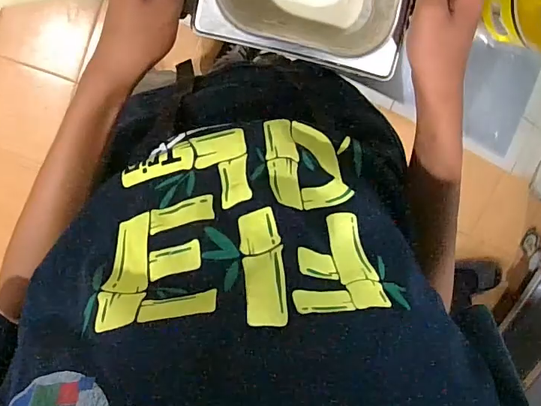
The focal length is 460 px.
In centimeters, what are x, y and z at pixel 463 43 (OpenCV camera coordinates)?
(15.7, -11.5, 32.2)

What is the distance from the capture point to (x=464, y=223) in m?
1.62

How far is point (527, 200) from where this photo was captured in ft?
5.16

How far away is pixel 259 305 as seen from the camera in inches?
9.09

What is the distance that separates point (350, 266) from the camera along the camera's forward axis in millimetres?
271

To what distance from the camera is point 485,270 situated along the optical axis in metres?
1.60

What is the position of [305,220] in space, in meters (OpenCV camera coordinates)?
(0.022, 0.011, 0.288)

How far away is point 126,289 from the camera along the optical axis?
10.28 inches

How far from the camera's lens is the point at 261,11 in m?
0.42

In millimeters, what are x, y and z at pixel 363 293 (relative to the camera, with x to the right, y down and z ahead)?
(54, 50, 251)

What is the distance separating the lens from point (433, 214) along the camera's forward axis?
14.68 inches

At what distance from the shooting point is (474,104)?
49.9cm
